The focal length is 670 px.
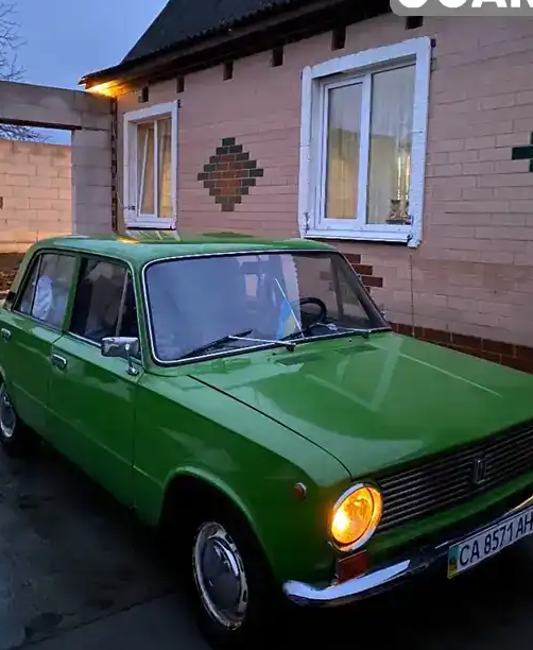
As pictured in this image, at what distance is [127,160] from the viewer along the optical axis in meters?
10.5

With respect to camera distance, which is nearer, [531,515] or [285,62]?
[531,515]

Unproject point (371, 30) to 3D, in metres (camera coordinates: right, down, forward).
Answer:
(1.00, -2.81, 6.41)

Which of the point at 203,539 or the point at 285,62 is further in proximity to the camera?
the point at 285,62

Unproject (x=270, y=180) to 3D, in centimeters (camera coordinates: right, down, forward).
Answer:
(4, -167, 773)

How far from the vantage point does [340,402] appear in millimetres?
2677

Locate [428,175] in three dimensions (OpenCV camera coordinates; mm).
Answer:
(1439, -1324, 5946)

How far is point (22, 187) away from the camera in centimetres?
1355

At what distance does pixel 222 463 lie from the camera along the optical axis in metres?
2.48

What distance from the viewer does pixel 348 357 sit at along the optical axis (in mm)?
3256

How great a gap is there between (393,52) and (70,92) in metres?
5.99

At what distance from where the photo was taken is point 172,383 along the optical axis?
9.44 ft

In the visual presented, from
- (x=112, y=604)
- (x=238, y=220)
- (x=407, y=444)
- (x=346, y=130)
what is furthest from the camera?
(x=238, y=220)

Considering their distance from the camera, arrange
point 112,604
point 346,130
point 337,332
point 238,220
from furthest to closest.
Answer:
point 238,220 → point 346,130 → point 337,332 → point 112,604

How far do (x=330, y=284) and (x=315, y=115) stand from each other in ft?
12.8

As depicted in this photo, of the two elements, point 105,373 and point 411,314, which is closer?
point 105,373

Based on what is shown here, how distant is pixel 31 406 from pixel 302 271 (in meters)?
1.90

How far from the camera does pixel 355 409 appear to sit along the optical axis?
2.62 meters

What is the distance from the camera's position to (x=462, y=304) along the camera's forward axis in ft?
19.0

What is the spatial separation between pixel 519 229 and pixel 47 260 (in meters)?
3.58

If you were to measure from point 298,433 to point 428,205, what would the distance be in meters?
4.09

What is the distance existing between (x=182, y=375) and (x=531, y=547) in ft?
6.79

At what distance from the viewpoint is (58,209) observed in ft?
45.7
